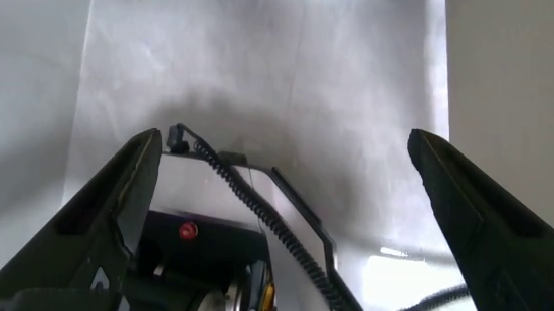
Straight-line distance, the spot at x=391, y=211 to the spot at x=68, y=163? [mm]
819 mm.
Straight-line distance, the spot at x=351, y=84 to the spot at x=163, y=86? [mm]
451 mm.
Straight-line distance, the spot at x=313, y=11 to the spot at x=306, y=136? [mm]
280 mm.
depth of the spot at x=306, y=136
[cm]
73.3 cm.
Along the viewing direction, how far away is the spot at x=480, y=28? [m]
0.455 m.
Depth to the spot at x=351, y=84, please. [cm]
71.1 cm.
